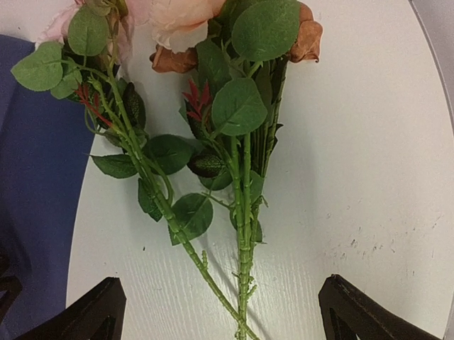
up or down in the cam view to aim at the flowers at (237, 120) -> up
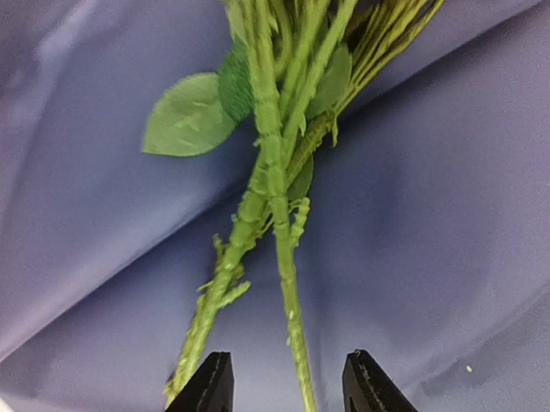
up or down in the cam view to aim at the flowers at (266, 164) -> up
